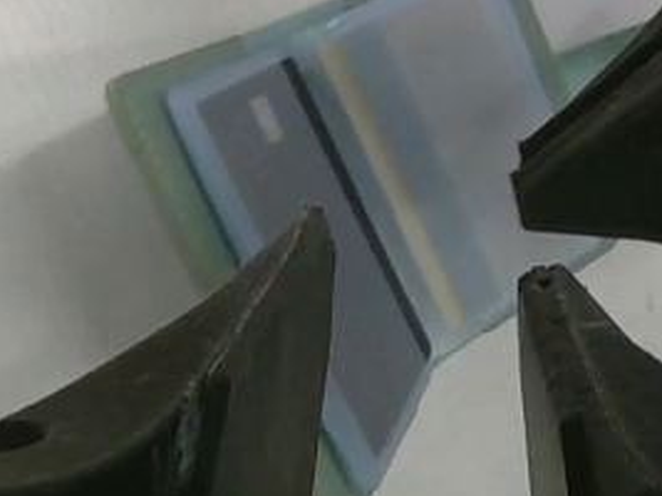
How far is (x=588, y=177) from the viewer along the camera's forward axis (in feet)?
0.62

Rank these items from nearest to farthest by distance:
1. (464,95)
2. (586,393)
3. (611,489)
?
(611,489) < (586,393) < (464,95)

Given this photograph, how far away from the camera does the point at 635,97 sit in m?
0.17

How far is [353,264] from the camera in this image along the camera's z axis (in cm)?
24.6

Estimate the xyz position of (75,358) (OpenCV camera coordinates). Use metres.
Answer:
(-0.057, 0.025, 0.235)

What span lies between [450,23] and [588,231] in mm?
93

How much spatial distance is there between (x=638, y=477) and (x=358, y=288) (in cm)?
17.8

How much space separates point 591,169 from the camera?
187 millimetres

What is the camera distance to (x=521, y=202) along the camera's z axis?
20.2 centimetres

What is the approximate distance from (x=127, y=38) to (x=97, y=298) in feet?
0.20

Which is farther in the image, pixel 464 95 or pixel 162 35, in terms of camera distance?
pixel 464 95

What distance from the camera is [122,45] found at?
0.24 meters

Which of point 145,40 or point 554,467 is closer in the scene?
point 554,467

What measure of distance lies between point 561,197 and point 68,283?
4.51 inches

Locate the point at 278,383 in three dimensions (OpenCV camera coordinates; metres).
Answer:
(-0.005, 0.014, 0.107)

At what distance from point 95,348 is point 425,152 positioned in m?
0.10

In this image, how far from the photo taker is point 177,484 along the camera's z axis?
0.252 feet

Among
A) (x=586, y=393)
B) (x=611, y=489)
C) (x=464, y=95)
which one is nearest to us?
(x=611, y=489)

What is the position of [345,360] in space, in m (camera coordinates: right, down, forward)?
(0.004, 0.027, 0.240)

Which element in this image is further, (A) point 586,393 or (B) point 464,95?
(B) point 464,95

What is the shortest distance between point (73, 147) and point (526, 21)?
0.13 metres

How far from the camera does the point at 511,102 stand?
0.28 meters

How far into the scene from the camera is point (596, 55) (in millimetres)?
297
